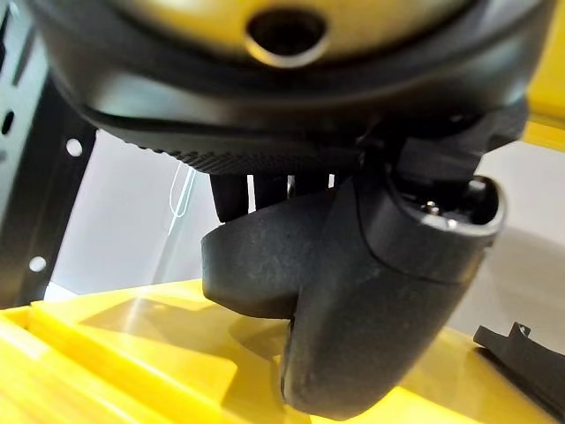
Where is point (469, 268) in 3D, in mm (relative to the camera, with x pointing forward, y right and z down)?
(63, 41, 11)

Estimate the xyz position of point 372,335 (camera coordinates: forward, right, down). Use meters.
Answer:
(0.073, 0.021, 0.031)

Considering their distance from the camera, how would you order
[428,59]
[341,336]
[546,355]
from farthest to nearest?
[546,355], [341,336], [428,59]

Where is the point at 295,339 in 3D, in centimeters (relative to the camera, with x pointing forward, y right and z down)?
(8.6, 0.0, 3.8)

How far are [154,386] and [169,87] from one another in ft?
0.37

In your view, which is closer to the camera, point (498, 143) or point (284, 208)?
point (498, 143)

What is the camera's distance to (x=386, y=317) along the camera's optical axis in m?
0.07

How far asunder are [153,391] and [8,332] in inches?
2.89

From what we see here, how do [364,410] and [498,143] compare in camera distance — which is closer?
[498,143]

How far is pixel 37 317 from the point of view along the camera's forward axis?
0.13m

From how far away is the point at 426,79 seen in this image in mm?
49

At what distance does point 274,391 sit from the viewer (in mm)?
116

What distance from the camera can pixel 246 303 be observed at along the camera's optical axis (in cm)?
9.9

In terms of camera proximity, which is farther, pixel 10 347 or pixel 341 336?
pixel 10 347

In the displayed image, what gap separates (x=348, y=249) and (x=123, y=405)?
108 mm

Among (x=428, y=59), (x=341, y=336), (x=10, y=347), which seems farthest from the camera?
(x=10, y=347)

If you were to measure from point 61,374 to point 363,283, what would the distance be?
12.7cm

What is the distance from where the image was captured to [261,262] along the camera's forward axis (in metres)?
0.09

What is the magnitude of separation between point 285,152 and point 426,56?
34 millimetres

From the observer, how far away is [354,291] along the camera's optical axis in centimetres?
7.0

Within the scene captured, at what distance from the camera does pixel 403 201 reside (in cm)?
6.3

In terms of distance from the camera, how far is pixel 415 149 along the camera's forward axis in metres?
0.06

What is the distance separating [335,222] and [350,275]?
0.048 ft
